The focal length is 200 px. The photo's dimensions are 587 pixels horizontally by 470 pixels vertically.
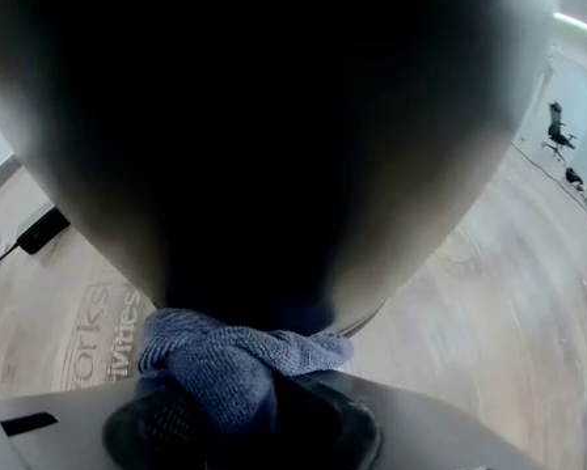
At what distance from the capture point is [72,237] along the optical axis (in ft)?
0.481

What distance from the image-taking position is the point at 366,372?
103 millimetres

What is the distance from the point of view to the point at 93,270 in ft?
0.407

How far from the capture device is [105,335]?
0.091 m

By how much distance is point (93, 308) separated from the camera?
10.2cm

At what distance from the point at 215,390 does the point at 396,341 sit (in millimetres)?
114

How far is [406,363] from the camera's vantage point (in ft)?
0.354

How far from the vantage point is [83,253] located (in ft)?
0.441

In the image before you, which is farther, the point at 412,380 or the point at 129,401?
the point at 412,380

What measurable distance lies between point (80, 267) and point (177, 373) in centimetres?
17.5

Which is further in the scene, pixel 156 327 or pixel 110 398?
pixel 156 327

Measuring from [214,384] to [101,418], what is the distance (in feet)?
0.140

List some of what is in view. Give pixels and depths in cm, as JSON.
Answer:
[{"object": "bunched blue cloth", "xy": [231, 371], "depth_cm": 6.3}]

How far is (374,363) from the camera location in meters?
0.107

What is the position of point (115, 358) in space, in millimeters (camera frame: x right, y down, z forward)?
(-117, 82, 83)

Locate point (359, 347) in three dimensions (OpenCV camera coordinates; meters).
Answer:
(0.044, 0.068, 0.112)

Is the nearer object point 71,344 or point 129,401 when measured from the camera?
point 129,401

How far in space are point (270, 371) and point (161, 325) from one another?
0.187 ft
